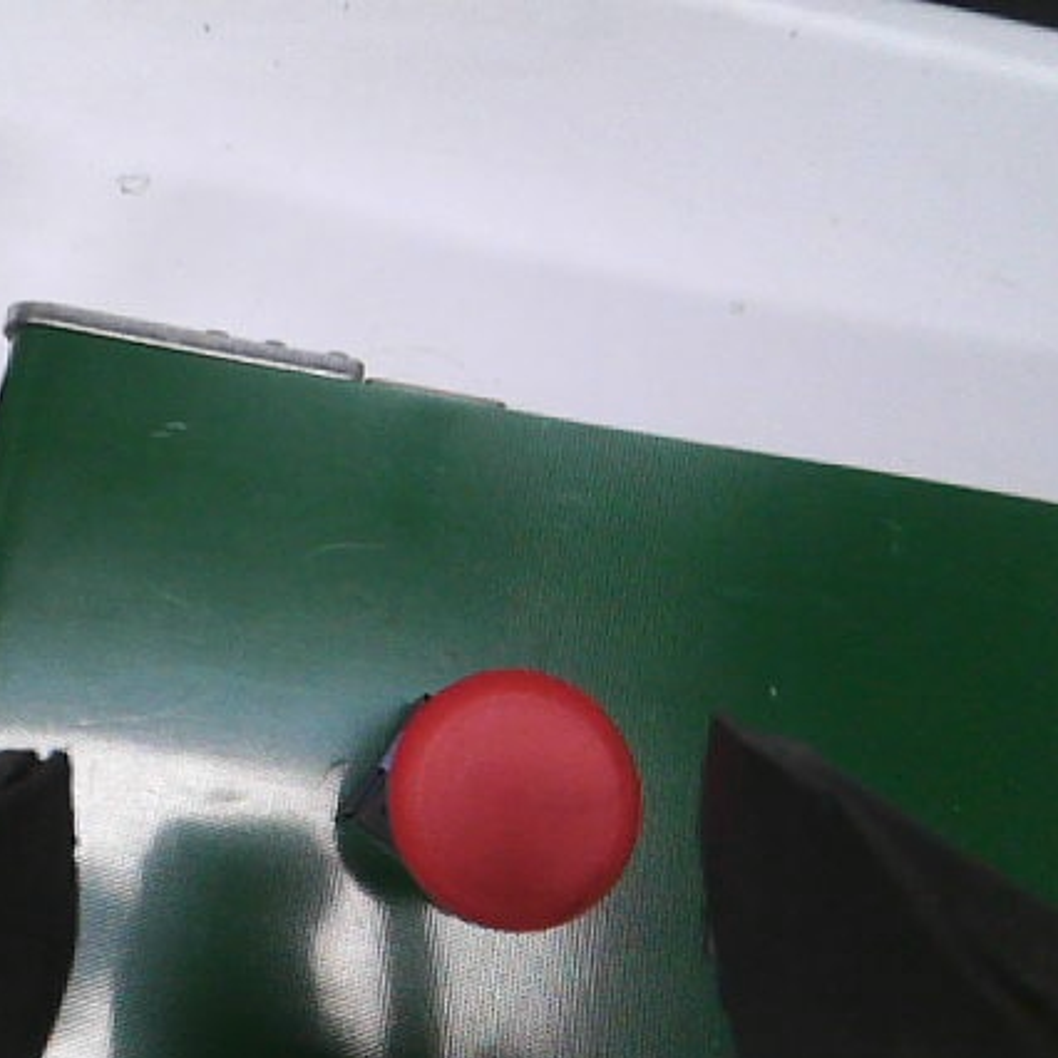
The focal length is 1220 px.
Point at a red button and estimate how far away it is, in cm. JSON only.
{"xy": [515, 781], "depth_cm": 14.9}
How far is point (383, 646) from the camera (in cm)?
25.8
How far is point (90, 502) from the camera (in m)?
0.26
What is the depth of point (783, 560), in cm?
27.0
